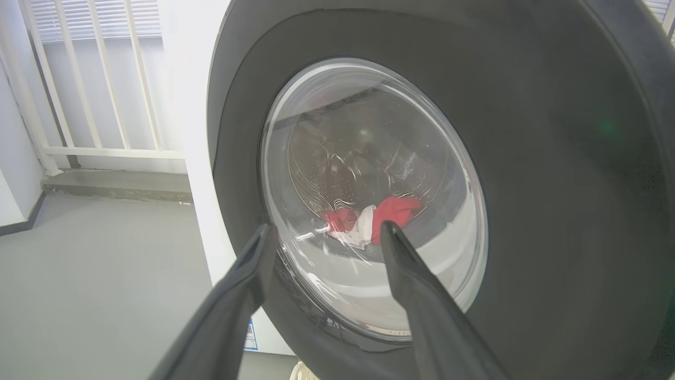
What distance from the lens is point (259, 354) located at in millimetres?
622

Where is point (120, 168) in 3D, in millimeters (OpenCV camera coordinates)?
(-1326, -219, 1522)

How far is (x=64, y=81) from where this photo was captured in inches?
48.49

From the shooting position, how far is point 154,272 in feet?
2.932

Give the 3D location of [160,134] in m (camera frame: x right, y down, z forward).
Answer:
(-0.961, -0.377, 1.364)

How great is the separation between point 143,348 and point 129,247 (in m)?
0.568

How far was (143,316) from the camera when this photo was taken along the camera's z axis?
0.719 m

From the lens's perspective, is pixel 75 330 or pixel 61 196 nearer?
pixel 75 330

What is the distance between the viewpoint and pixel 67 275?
0.860m

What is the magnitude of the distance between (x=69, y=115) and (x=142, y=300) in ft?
4.183

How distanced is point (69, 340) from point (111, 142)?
1.165 metres

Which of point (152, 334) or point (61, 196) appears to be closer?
point (152, 334)

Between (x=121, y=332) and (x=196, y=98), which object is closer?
(x=196, y=98)

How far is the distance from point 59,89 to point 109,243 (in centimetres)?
93.5

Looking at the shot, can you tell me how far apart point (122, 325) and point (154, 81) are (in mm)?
1133

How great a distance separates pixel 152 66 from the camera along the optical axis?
1197mm

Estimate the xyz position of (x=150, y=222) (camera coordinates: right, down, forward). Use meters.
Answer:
(-0.903, 0.090, 1.212)

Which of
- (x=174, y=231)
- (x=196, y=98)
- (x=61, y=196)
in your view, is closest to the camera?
(x=196, y=98)

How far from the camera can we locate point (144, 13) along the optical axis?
1.091 meters

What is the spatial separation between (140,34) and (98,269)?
1051mm

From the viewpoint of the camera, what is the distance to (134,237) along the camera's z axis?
1.099 meters

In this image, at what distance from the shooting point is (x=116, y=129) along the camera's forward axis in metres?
1.342

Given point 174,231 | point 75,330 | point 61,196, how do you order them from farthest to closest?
point 61,196 → point 174,231 → point 75,330
